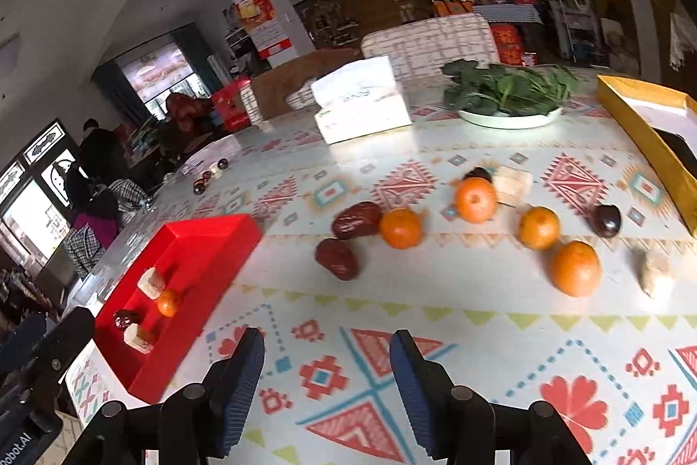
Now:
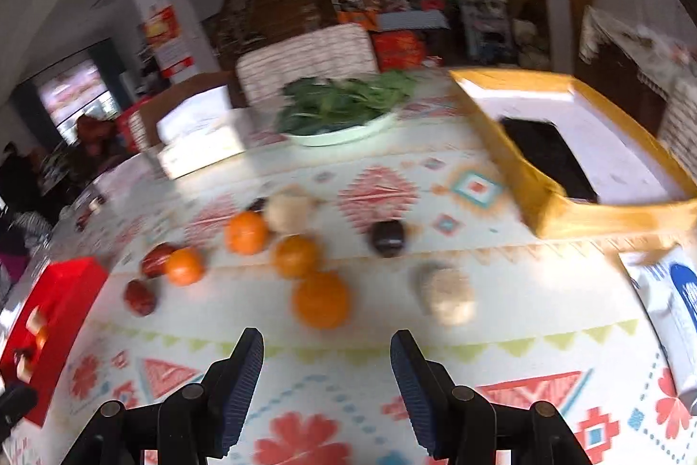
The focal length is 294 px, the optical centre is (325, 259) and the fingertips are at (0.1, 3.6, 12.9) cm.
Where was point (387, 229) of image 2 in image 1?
[607, 213]
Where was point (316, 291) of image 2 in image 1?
[584, 262]
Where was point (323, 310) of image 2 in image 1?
[590, 279]
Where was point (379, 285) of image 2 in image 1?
[605, 261]
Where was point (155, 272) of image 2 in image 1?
[352, 233]
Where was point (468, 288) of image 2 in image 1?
[670, 270]
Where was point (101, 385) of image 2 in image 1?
[276, 361]
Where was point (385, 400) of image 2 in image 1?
[627, 360]
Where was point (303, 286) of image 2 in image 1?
[557, 256]
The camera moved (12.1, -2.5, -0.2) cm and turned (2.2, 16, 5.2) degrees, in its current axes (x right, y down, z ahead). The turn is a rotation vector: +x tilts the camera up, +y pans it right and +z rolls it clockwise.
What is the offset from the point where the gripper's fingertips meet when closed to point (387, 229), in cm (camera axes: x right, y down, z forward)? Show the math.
In image 1: (607, 213)
Lens distortion: too large to triangulate
Estimated depth ≈ 19.2 cm
Right of the camera = (x − centre x) × depth ÷ focal length = (387 − 325) × 19.2 ÷ 294 = 4.0 cm
Down from the camera = (y − centre y) × depth ÷ focal length = (229 − 259) × 19.2 ÷ 294 = -2.0 cm
Offset = (right, down, depth) − fingertips = (4.0, -2.0, 19.2) − (0.1, 3.6, 12.9) = (3.9, -5.6, 6.3) cm
Would the fingertips close on that exact spot? no
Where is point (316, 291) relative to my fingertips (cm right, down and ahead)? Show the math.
In image 1: (584, 262)
Lens distortion: too large to triangulate
Estimated depth ≈ 16.6 cm
Right of the camera = (x − centre x) × depth ÷ focal length = (316 − 325) × 16.6 ÷ 294 = -0.5 cm
Down from the camera = (y − centre y) × depth ÷ focal length = (291 − 259) × 16.6 ÷ 294 = 1.8 cm
Offset = (right, down, depth) − fingertips = (-0.5, 1.8, 16.6) − (0.1, 3.6, 12.9) = (-0.6, -1.8, 3.7) cm
Would the fingertips close on that exact spot? no
